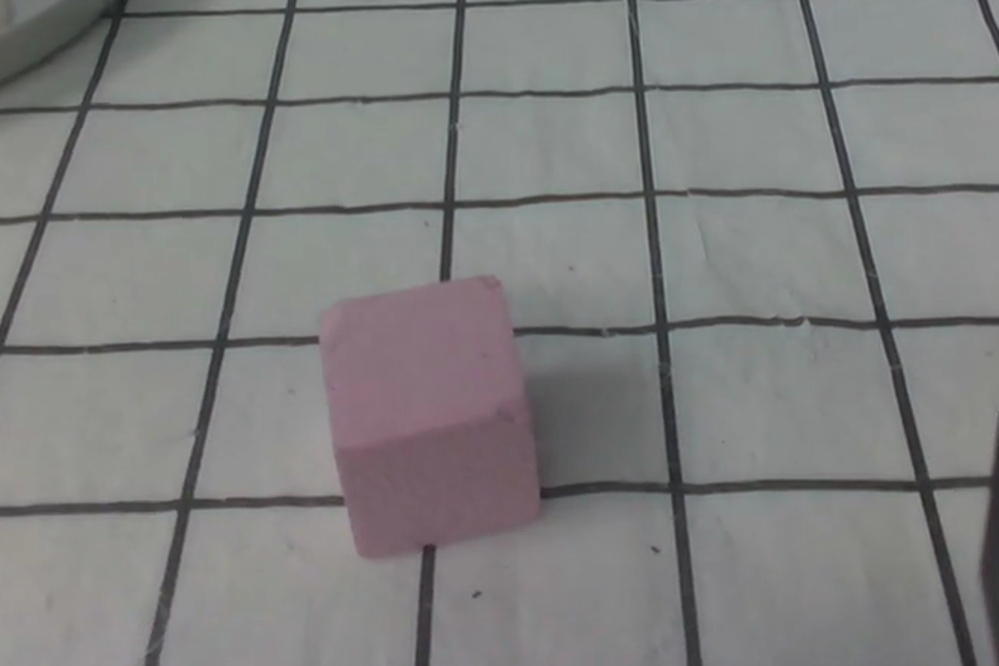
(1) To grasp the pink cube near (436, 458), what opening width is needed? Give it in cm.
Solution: 3.4 centimeters
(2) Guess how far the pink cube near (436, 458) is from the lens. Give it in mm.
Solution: 241 millimeters
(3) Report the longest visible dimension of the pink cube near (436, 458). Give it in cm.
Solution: 4.8 centimeters
